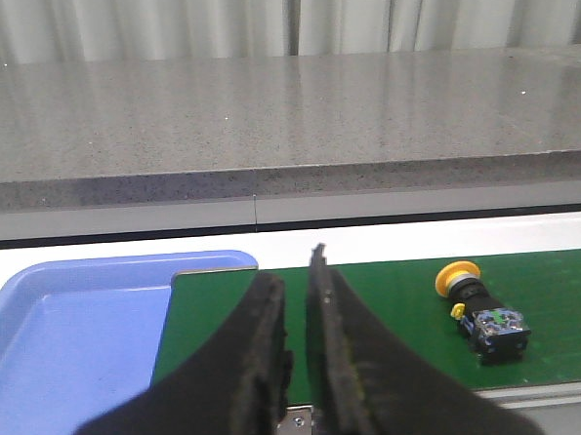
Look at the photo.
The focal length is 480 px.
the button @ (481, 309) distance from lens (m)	0.361
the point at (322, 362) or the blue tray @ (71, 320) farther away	blue tray @ (71, 320)
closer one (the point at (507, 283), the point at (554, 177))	point at (507, 283)
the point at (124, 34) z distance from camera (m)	1.100
